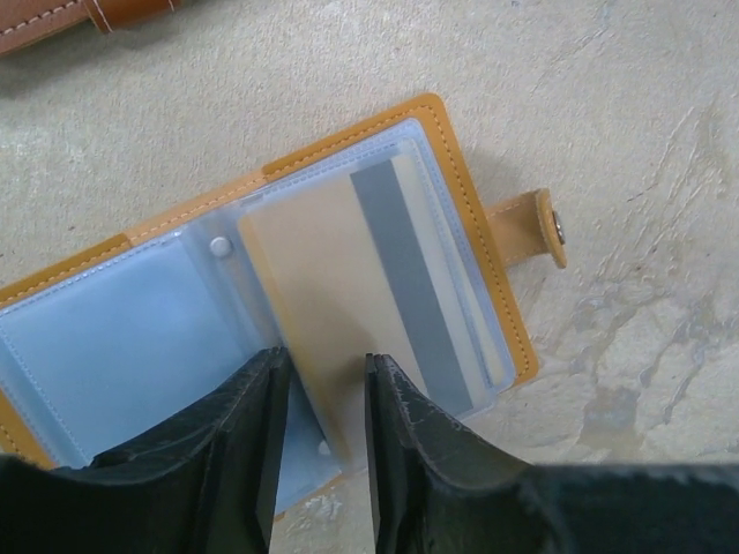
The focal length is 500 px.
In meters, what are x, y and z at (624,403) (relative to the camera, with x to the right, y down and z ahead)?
(0.100, 0.050, 0.198)

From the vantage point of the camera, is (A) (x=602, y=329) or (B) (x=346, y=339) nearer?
(B) (x=346, y=339)

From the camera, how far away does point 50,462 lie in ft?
0.45

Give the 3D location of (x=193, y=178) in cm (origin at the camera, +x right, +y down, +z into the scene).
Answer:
(-5.1, -2.9, 14.2)

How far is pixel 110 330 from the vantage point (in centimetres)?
13.4

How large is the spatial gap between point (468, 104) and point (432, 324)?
71 millimetres

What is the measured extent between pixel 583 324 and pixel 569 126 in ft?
0.23

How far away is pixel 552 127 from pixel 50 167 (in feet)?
0.51

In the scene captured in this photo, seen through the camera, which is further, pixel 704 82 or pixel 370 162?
pixel 704 82

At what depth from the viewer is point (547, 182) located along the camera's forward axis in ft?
0.57

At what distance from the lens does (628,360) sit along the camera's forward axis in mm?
195

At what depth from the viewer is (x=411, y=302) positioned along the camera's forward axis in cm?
15.3

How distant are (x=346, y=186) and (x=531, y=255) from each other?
0.07m

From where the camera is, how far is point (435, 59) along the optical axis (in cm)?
15.6

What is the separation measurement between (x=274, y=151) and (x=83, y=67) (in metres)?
0.06

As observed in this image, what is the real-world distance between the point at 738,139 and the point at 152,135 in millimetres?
207

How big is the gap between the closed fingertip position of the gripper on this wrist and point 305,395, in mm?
14

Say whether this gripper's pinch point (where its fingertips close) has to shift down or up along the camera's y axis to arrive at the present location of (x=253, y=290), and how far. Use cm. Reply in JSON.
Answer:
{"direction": "up", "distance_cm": 2.1}

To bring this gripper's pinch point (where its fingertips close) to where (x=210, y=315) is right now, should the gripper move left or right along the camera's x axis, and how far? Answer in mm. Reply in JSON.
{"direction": "left", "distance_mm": 32}

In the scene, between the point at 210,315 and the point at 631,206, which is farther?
the point at 631,206

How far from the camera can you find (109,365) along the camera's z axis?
0.442 ft

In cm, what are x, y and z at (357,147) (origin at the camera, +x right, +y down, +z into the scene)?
(-0.4, -3.8, 14.5)

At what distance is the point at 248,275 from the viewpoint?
14.1 centimetres

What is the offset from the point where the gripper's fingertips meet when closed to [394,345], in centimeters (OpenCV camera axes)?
(2.1, -0.4, 0.7)

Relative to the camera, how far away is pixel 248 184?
0.14 meters
